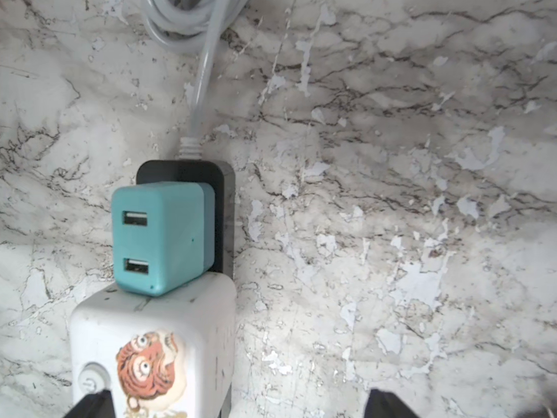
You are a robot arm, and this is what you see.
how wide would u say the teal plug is 47 millimeters
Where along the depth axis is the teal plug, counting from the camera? 134 millimeters
